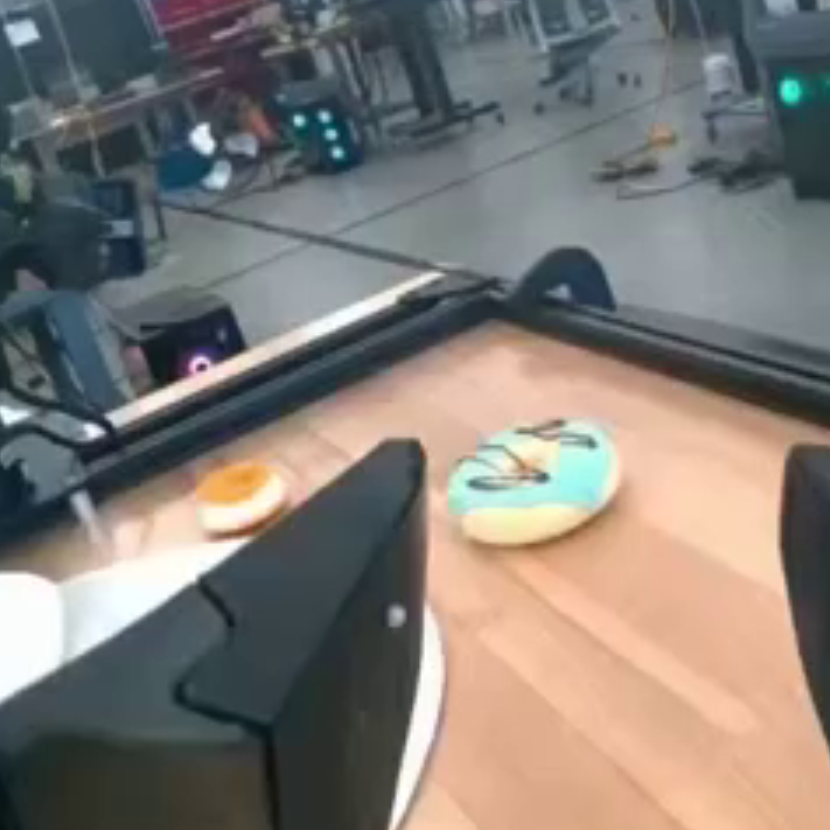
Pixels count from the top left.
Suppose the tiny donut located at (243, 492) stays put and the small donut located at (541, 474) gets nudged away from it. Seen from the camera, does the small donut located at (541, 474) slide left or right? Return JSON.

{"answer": "right"}

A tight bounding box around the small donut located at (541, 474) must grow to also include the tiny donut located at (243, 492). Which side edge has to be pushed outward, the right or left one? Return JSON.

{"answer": "left"}

